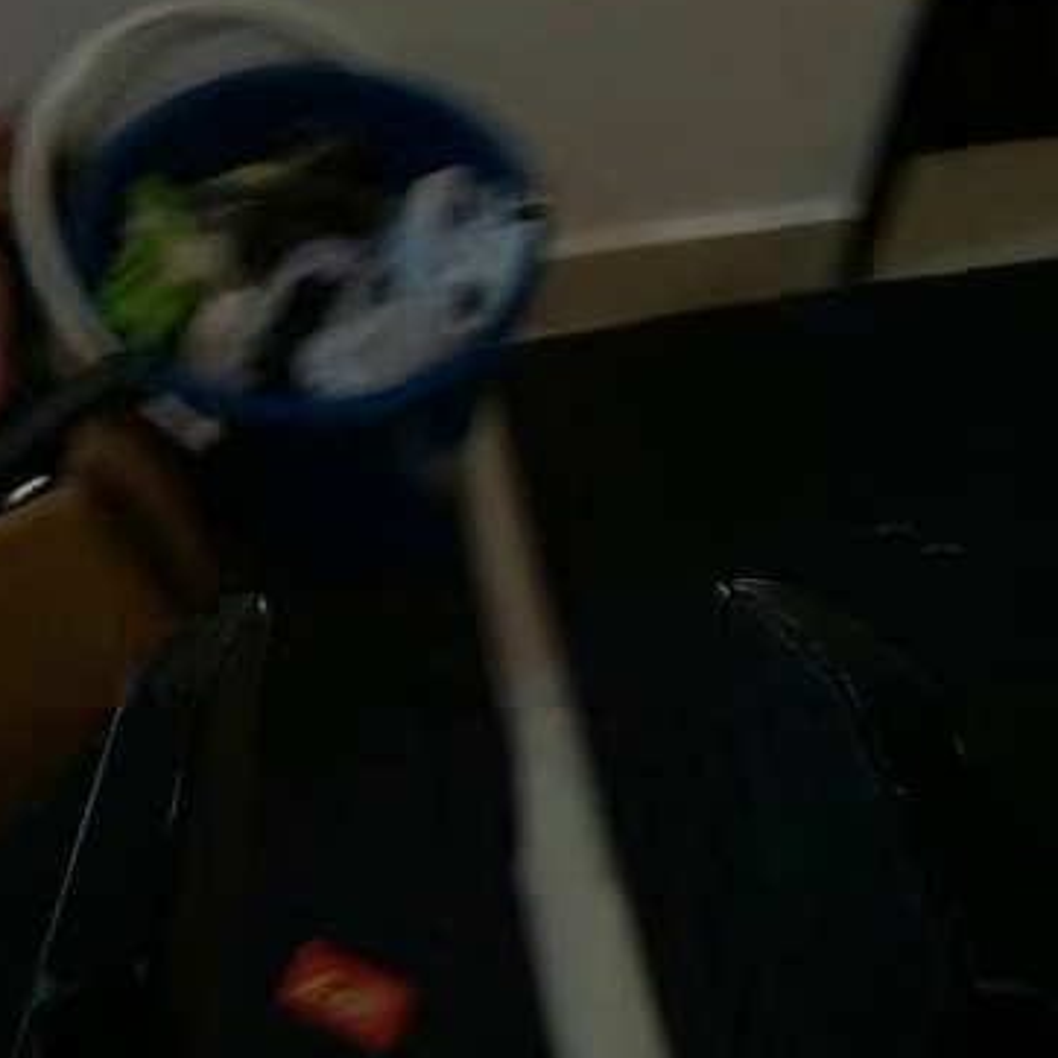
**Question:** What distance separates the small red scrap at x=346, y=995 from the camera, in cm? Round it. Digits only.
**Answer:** 76

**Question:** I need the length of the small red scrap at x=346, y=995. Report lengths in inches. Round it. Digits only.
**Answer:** 3

